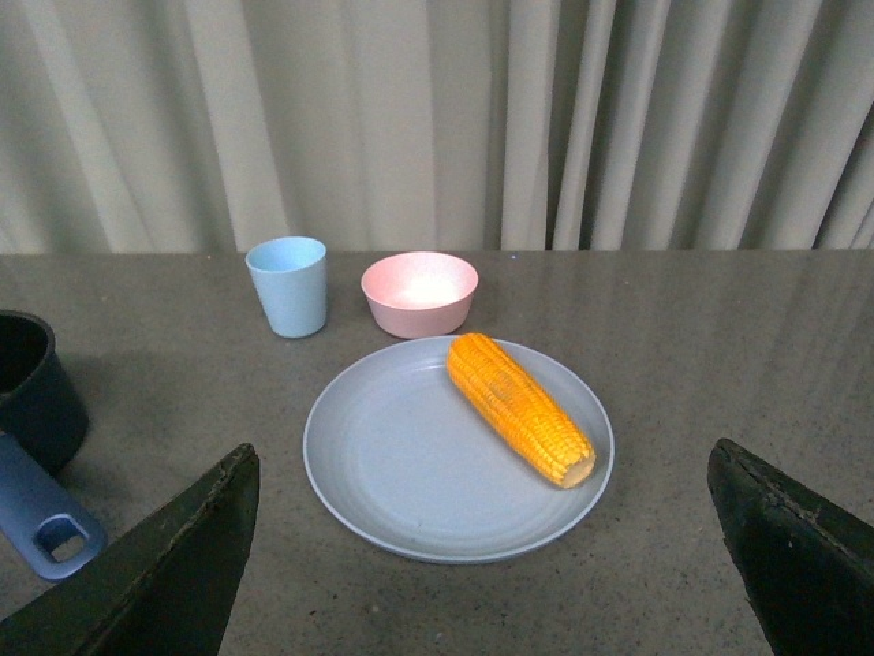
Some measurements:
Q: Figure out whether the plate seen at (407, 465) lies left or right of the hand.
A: left
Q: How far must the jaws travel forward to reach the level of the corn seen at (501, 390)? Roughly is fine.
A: 0.26 metres
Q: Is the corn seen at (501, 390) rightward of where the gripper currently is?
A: yes
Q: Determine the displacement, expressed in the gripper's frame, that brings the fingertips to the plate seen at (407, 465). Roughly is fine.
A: left: 0.03 metres / down: 0.22 metres / forward: 0.23 metres
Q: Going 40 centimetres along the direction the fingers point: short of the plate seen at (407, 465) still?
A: no
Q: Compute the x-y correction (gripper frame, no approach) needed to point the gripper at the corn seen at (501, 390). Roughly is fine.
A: right: 0.04 metres / down: 0.17 metres
